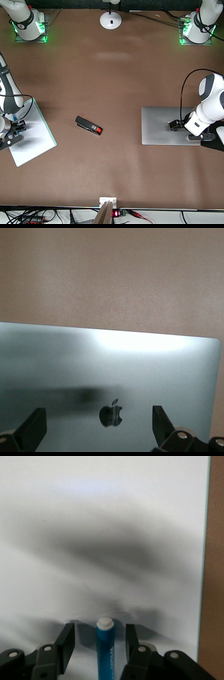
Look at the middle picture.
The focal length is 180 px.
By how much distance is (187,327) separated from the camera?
0.25 m

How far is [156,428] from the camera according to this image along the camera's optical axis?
13.6cm

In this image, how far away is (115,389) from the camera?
0.23 m

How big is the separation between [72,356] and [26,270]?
0.368 feet

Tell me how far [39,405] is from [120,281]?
181 mm

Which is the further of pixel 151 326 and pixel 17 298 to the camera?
pixel 151 326

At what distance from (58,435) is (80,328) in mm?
135

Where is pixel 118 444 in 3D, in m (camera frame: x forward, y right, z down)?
(0.238, 0.008, 0.139)

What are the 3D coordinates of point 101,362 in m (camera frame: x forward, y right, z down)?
(0.225, -0.014, 0.028)

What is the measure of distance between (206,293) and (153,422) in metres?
0.20

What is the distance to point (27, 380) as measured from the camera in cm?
21.0

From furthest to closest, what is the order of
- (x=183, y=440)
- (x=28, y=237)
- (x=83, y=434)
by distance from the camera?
1. (x=83, y=434)
2. (x=28, y=237)
3. (x=183, y=440)

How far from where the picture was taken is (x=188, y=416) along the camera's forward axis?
0.26 metres

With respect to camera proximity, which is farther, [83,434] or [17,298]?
[83,434]

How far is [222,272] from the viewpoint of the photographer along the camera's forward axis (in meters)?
0.25

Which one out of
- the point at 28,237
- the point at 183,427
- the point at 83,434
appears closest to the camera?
the point at 28,237

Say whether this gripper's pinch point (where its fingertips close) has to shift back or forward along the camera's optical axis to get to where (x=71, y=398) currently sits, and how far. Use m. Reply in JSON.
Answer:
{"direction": "forward", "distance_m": 0.058}

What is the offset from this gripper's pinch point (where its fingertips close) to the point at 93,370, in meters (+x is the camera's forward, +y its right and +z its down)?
(0.061, -0.013, -0.026)

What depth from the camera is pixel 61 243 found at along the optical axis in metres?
0.21

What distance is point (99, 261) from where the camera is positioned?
221 millimetres

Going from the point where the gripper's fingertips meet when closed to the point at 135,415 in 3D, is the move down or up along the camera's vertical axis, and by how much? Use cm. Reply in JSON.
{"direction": "down", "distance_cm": 3.7}

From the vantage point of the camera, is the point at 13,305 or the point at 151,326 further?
the point at 151,326

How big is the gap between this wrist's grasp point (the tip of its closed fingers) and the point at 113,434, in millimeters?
95

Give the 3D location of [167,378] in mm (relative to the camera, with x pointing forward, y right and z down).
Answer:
(244, 76, 52)

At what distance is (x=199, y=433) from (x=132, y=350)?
16.2 centimetres

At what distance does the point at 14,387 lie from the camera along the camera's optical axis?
0.683ft

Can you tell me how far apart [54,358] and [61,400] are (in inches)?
2.11
